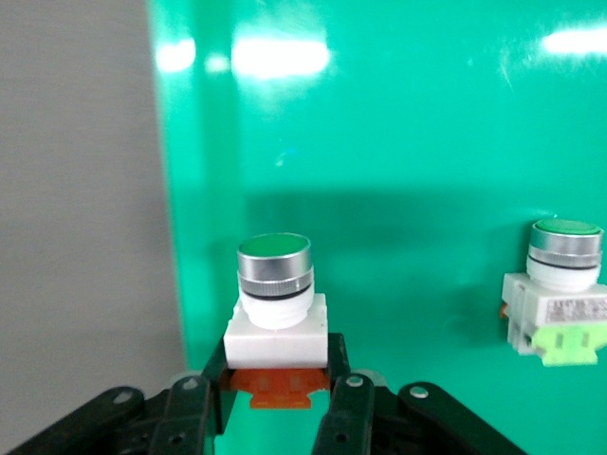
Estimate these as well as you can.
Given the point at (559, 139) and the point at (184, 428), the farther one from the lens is the point at (559, 139).
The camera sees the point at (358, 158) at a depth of 0.167 m.
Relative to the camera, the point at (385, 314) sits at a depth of 0.187 m.
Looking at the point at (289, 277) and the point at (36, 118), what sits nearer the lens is the point at (289, 277).
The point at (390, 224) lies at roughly 0.176 m from the camera.
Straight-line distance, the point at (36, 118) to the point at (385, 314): 0.186 m.
